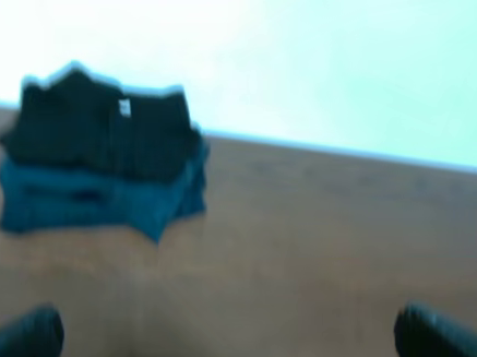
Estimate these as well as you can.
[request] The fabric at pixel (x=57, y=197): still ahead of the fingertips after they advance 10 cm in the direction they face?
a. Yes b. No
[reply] a
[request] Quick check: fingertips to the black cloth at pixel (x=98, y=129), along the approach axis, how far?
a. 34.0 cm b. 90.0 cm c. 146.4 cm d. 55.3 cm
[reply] a
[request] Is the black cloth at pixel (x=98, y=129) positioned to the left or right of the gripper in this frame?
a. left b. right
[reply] a
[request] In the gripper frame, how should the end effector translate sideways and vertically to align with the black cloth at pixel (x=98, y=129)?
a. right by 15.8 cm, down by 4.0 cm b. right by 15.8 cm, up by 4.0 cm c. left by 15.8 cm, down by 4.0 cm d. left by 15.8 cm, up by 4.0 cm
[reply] c
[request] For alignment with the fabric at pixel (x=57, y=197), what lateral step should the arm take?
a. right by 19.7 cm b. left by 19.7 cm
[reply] b
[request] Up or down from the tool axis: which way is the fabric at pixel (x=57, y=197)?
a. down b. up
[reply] a
